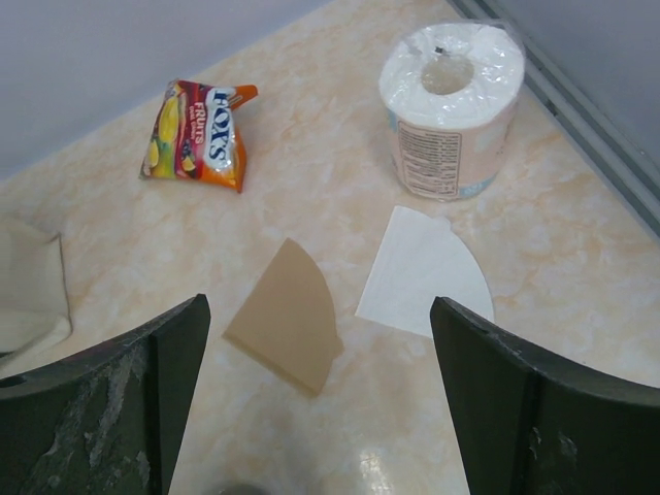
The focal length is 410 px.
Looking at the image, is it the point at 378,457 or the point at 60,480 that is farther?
the point at 378,457

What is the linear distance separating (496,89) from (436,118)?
1.82 inches

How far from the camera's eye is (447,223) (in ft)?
1.234

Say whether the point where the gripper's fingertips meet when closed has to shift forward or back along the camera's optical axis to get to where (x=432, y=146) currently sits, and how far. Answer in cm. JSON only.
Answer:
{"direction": "forward", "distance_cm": 16.2}

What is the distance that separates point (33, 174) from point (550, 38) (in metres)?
0.694

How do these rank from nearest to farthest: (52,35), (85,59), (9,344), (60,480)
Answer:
(60,480)
(9,344)
(52,35)
(85,59)

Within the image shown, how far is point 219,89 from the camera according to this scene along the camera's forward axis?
0.431m

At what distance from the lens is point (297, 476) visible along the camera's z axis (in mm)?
330

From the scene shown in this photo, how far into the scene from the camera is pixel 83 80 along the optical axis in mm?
528

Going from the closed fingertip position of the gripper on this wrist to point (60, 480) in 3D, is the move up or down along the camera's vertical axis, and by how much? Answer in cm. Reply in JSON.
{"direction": "down", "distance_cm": 1.8}

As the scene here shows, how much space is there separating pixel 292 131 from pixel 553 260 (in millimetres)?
306

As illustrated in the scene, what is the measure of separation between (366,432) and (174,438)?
24.5cm

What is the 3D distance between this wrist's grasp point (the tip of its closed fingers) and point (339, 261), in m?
0.244

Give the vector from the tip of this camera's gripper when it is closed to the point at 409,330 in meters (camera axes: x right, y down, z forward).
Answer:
(0.073, 0.049, 0.200)

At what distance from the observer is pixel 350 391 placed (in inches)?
13.53

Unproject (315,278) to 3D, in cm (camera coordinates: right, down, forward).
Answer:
(-1.4, 2.7, 39.2)

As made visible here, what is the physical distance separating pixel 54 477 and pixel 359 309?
312 mm

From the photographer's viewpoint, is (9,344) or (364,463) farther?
(9,344)

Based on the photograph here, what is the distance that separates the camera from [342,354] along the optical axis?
1.174 feet

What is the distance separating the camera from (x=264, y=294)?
40.1cm

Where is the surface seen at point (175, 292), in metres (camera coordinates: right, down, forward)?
(-0.165, 0.044, 0.433)

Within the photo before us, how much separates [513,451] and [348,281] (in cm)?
29.7

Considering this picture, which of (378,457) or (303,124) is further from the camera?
(303,124)

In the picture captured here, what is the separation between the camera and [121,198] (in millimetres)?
511

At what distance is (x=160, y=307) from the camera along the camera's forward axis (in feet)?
1.414

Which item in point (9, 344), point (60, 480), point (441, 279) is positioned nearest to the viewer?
point (60, 480)

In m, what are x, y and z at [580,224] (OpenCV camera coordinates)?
(0.214, -0.023, 0.342)
